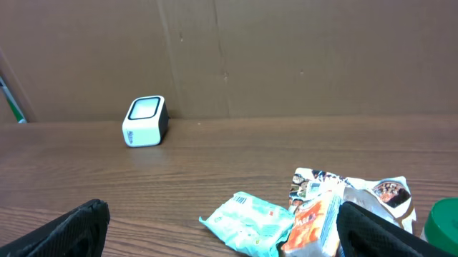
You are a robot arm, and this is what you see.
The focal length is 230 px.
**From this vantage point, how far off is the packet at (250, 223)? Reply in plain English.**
Judging by eye, the packet at (250, 223) is 0.288 m from the camera.

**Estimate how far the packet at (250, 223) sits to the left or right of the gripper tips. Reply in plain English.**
The TCP must translate sideways to align with the packet at (250, 223), by 0.029 m to the right.

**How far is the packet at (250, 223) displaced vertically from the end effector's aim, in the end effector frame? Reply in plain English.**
The up/down move of the end effector in its own frame that lines it up with the packet at (250, 223) is 0.157 m down.

